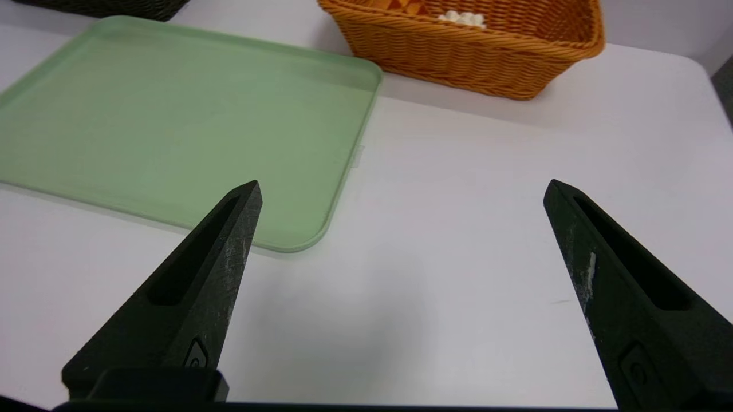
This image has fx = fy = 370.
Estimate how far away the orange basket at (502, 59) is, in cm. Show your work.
Real size: about 25.6 cm
Edges: (351, 50), (602, 50)
Size in pixels = 602 - 351 = 251 px
Depth = focal length * real size / size in pixels = 370 * 25.6 / 251 = 37.7 cm
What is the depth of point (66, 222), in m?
0.315
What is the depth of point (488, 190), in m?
0.352
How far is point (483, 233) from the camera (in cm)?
32.4
